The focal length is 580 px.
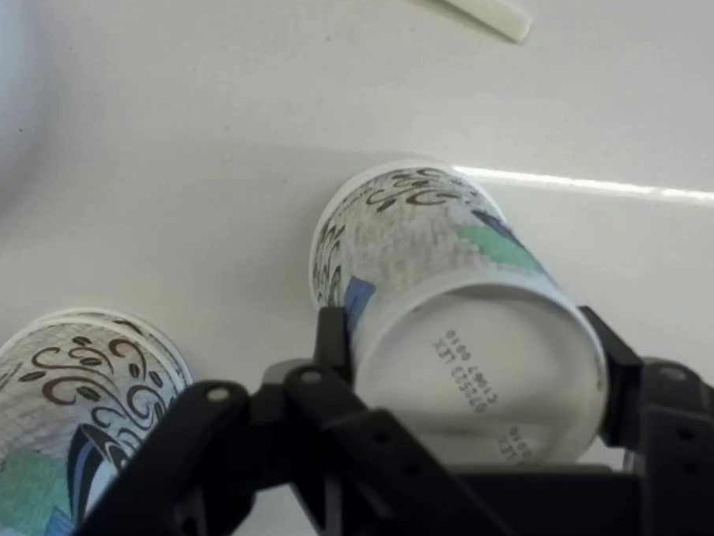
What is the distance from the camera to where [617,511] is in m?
0.087

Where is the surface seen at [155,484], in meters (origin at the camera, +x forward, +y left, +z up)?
(0.091, 0.032, -0.034)

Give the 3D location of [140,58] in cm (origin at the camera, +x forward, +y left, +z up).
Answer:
(22.9, 8.6, 8.3)

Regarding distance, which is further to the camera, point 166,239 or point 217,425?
point 166,239

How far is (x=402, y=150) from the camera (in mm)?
244

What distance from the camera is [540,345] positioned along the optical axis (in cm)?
14.0

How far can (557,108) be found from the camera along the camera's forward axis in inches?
9.51

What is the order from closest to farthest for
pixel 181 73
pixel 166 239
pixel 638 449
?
pixel 638 449
pixel 181 73
pixel 166 239

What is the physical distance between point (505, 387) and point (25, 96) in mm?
215

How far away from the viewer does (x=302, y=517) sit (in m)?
0.299

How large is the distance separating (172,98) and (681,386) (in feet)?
0.669

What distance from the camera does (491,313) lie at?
0.138 metres

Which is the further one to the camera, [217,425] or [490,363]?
[490,363]

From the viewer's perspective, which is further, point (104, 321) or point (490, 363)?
point (104, 321)

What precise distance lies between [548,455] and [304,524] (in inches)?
7.56

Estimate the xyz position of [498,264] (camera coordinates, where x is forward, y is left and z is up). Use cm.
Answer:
(14.1, -3.4, 0.1)

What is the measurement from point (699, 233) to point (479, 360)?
0.577ft

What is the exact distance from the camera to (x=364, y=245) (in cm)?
17.8

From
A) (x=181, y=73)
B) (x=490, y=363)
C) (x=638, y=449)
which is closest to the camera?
(x=638, y=449)

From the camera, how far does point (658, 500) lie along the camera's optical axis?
0.259 ft

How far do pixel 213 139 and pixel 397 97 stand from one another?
0.078m

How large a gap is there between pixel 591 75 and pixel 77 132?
211 millimetres

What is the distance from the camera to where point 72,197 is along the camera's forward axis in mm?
244
